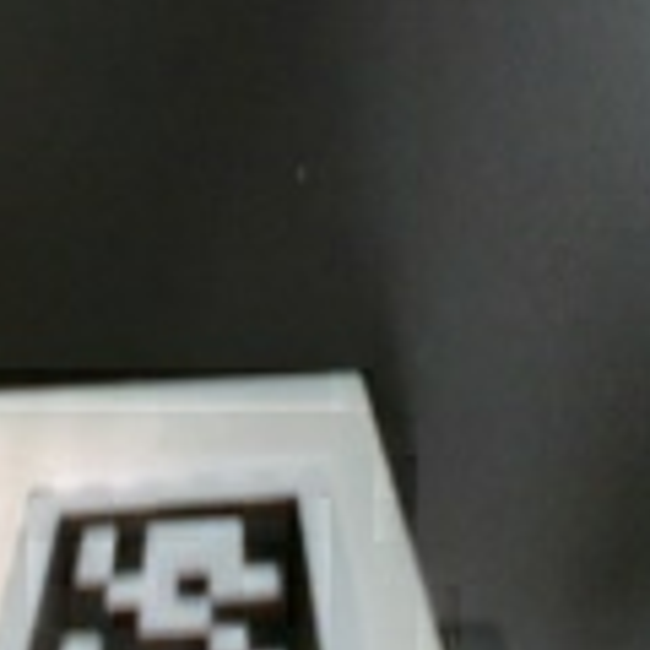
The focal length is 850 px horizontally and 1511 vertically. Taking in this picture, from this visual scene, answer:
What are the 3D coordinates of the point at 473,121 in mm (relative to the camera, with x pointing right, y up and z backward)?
(15, 12, -87)

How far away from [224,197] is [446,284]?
0.077ft

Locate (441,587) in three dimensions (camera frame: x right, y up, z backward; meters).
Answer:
(0.012, -0.016, -0.095)

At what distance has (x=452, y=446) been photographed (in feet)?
0.303

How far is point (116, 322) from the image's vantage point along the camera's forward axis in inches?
3.35

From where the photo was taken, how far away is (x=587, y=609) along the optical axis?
0.097 metres

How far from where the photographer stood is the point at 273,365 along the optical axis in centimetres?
8.8

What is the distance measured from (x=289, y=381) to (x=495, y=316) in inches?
0.86

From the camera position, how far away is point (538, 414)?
93 mm

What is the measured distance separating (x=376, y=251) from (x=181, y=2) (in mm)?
24

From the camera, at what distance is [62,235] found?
3.26 inches

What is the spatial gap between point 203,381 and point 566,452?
0.127 ft

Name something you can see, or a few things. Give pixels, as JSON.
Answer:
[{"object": "blurred tag", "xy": [181, 609]}]

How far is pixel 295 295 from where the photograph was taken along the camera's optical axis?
87 millimetres

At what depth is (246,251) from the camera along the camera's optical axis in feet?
0.281
